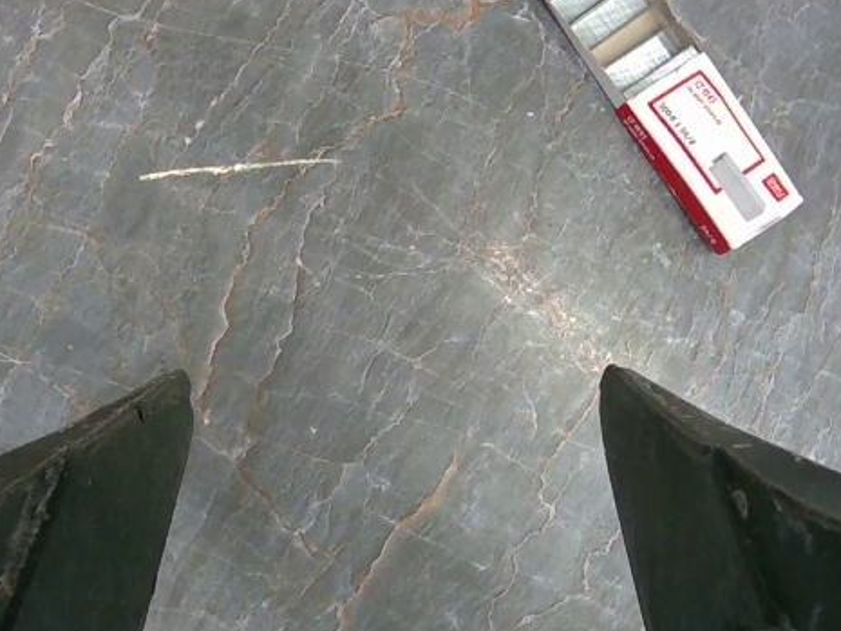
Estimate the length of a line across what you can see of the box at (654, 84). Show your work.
Actual size ≈ 4.0 cm
Edge pixels: (618, 108), (703, 53)
Apparent size = √((703 - 618)² + (108 - 53)²) = 101 px
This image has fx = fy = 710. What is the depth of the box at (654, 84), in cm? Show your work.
Depth = focal length × actual size / apparent size = 710 × 4.0 / 101 = 28.1 cm
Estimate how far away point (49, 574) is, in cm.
9.0
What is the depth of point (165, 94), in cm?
25.1
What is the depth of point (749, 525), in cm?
8.5
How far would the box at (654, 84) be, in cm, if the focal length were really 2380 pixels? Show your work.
Depth = focal length × actual size / apparent size = 2380 × 4.0 / 101 = 94.3 cm
